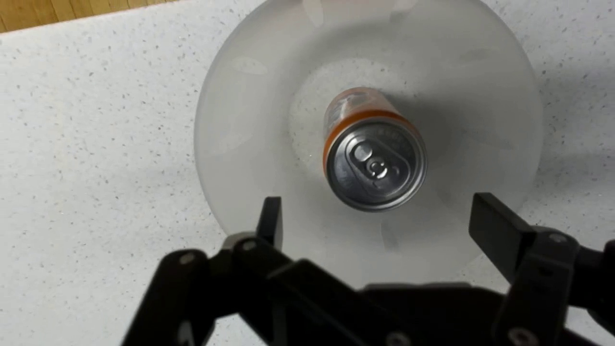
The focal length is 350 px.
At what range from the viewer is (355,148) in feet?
0.58

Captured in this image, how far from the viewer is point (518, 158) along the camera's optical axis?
0.22m

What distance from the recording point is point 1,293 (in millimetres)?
365

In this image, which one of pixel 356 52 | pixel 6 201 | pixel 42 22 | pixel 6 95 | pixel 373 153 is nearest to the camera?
pixel 373 153

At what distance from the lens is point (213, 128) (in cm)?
20.6

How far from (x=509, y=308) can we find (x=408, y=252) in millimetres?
237

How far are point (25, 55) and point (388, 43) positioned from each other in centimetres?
28.6

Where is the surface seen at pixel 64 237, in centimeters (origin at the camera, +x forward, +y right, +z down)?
(33.8, -23.7, 6.6)

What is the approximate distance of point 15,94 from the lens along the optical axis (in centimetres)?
29.0

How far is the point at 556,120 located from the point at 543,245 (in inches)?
8.74

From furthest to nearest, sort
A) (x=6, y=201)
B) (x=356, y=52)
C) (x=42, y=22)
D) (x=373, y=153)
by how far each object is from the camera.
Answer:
(x=42, y=22), (x=6, y=201), (x=356, y=52), (x=373, y=153)

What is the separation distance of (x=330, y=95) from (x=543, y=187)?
20.0cm

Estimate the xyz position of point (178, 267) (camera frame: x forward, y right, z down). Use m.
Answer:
(0.101, -0.038, 0.028)

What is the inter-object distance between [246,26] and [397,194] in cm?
11.9

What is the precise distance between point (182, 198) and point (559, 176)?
328 millimetres

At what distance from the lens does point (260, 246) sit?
0.369ft

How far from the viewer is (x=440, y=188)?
11.35 inches

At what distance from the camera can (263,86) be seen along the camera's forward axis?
218 millimetres

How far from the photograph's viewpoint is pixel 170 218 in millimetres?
326

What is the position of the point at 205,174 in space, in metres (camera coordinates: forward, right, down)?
(0.213, -0.064, 0.003)

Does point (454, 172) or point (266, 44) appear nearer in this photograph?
point (266, 44)

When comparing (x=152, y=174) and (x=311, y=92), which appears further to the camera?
(x=152, y=174)

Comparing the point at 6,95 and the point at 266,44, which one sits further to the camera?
the point at 6,95
